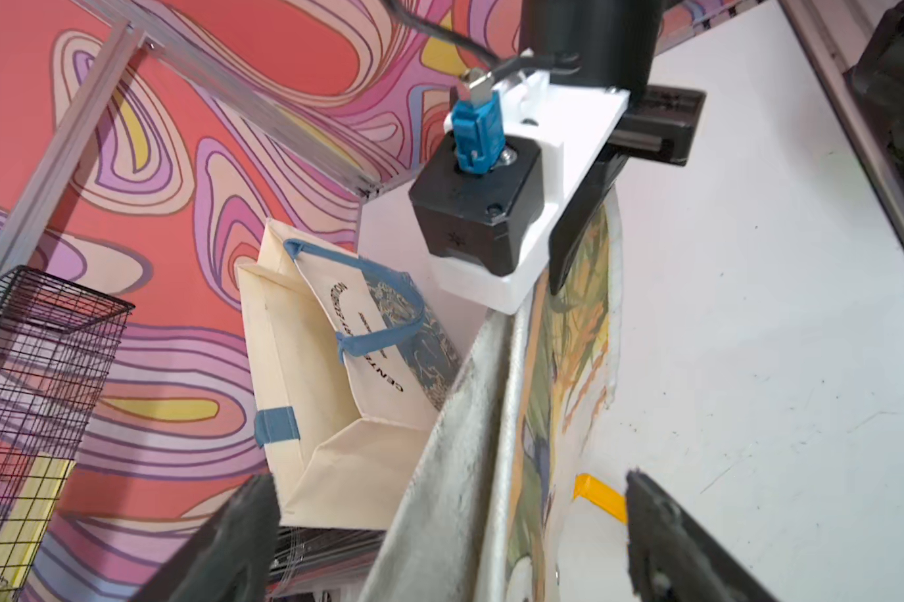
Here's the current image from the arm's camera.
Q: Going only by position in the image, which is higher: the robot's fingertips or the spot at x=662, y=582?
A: the robot's fingertips
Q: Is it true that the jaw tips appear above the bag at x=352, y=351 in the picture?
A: no
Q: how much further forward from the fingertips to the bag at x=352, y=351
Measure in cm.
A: 25.0 cm
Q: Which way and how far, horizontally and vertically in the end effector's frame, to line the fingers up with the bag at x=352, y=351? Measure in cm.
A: 8.2 cm left / 16.4 cm down
